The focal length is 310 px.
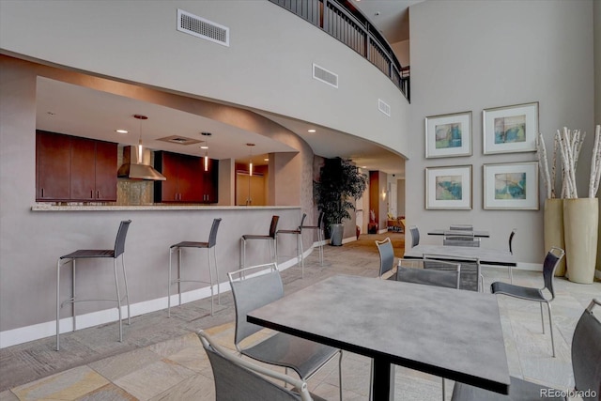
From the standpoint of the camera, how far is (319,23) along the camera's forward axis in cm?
486

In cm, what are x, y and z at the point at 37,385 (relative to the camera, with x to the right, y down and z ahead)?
(-177, 124, 210)

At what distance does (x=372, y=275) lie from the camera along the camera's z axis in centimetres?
544

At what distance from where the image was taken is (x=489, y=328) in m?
1.23

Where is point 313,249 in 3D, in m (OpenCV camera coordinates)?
(0.33, 1.29, 8.26)

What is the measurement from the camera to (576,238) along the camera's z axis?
486 centimetres

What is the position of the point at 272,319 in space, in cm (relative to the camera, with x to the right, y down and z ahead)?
(-12, 50, 131)

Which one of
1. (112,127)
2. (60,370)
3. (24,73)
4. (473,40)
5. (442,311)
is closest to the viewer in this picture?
(442,311)

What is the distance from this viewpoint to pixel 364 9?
733cm

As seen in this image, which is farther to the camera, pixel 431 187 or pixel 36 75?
pixel 431 187

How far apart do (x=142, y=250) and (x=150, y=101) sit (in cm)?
172

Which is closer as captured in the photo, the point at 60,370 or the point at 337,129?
the point at 60,370

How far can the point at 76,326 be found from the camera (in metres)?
3.00

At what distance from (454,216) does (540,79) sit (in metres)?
2.93

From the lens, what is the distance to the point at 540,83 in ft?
18.9

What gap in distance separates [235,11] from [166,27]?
2.85 ft

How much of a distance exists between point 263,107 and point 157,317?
8.53 ft

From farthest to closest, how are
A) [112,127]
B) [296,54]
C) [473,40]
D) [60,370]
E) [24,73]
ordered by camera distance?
[473,40] → [112,127] → [296,54] → [24,73] → [60,370]

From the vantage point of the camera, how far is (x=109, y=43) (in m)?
2.52

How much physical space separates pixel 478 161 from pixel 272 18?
189 inches

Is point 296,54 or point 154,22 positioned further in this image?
point 296,54

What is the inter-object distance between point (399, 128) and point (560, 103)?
9.02ft

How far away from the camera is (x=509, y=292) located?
2.77m
